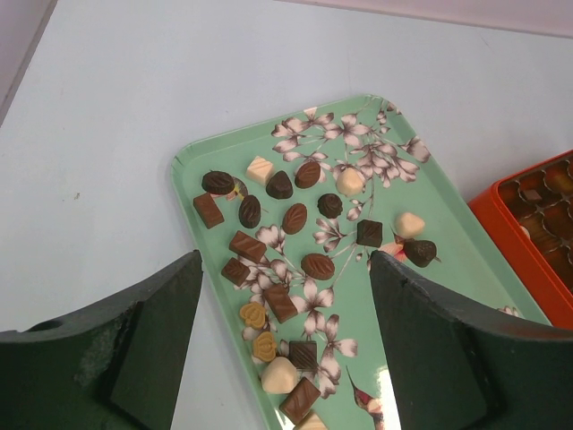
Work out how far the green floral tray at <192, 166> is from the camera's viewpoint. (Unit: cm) 40.3 cm
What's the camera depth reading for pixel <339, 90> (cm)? 49.2 cm
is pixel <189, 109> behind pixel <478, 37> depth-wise no
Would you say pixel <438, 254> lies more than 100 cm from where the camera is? no
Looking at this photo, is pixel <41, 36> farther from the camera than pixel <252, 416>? yes
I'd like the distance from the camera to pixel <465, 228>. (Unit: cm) 41.4 cm
